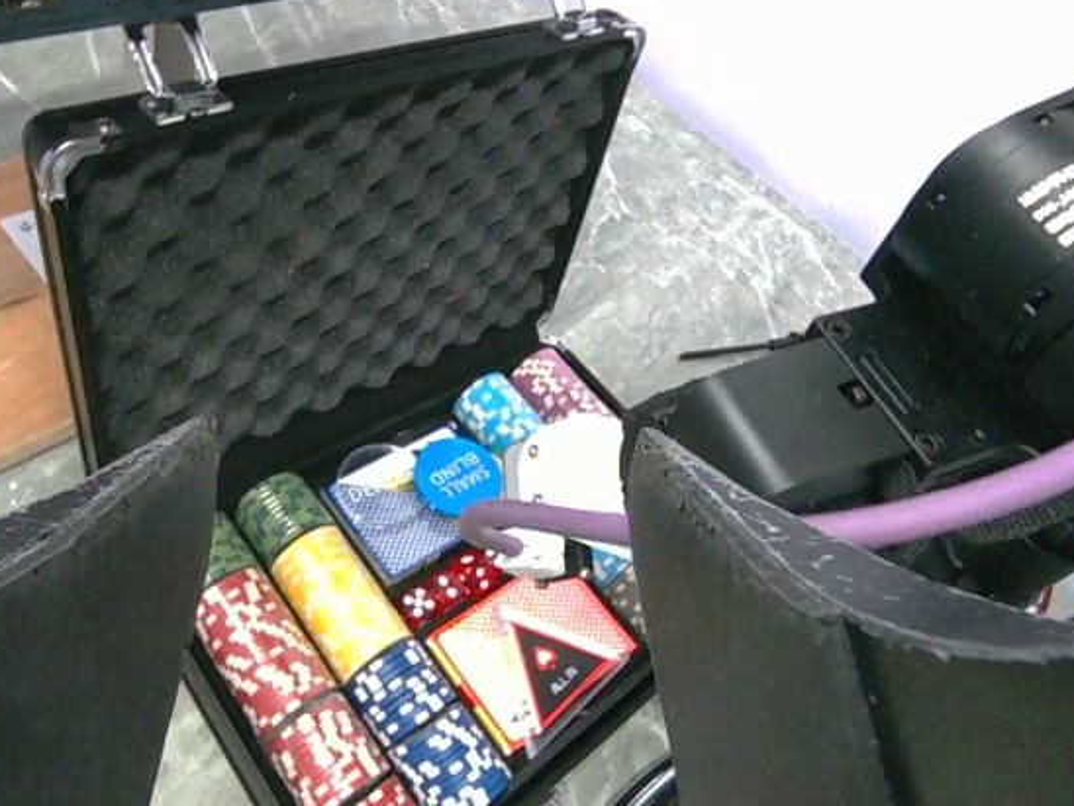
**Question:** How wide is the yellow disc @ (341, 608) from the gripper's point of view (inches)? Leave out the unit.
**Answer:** 1.5

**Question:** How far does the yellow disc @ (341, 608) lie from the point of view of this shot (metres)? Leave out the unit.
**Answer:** 0.393

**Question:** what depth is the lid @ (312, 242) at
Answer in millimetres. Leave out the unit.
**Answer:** 376

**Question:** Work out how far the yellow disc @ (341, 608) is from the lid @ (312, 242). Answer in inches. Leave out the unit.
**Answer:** 6.7

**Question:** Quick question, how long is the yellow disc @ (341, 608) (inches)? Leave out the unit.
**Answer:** 2.6

